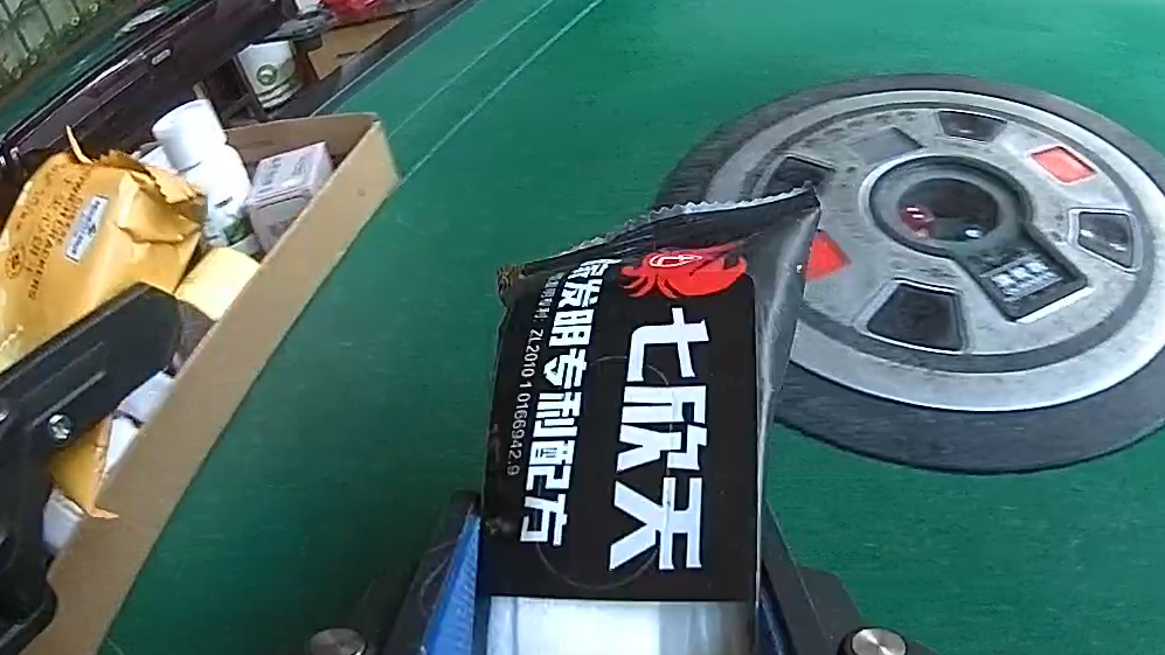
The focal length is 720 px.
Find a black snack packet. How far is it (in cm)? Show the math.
Pixel: (644, 346)
Edge pixels: (495, 379), (773, 401)
Size in the image = √((773 − 495)² + (401 − 379)²) = 279 px
Physical size ≈ 4.7 cm
Distance = focal length × physical size ÷ size in the image = 720 × 4.7 ÷ 279 = 12.1 cm
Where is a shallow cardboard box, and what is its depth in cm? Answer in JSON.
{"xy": [144, 488], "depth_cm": 20.7}
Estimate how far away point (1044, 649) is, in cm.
13.0
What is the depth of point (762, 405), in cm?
10.7
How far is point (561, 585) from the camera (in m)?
0.100
